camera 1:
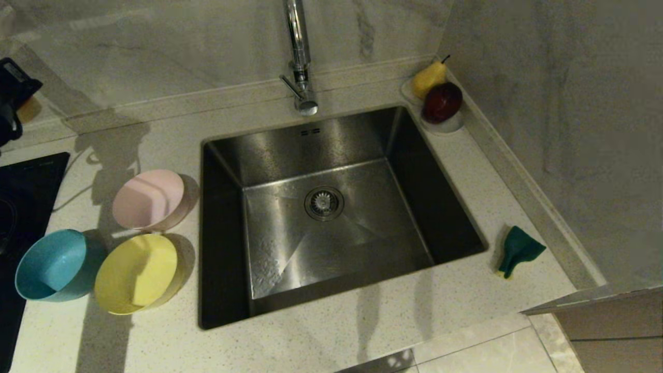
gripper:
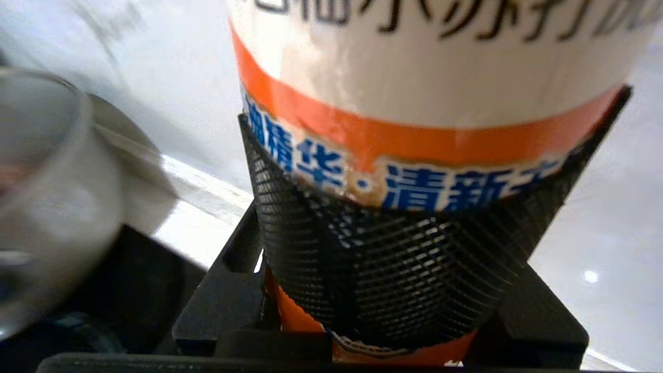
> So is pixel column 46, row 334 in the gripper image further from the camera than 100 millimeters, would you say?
yep
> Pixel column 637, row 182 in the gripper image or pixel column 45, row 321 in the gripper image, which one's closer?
Pixel column 637, row 182 in the gripper image is nearer.
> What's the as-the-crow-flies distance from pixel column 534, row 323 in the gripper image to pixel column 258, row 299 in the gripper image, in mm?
It's about 66 millimeters.
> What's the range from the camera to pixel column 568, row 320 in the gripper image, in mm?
Somewhere near 79 millimeters.
